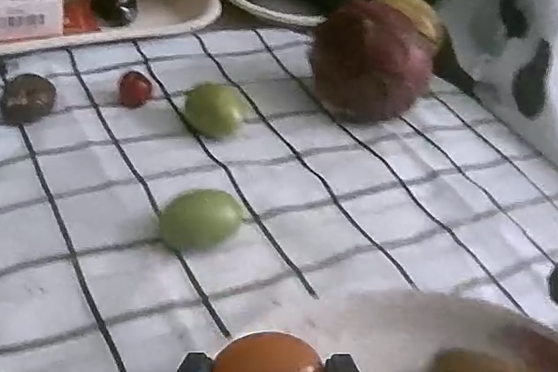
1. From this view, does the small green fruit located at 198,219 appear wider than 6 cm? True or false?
false
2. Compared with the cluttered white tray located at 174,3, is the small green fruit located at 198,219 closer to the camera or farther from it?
closer
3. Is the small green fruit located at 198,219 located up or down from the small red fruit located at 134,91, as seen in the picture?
down
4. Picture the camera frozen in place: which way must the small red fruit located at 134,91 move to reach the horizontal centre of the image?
right
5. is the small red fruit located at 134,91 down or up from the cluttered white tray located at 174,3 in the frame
down
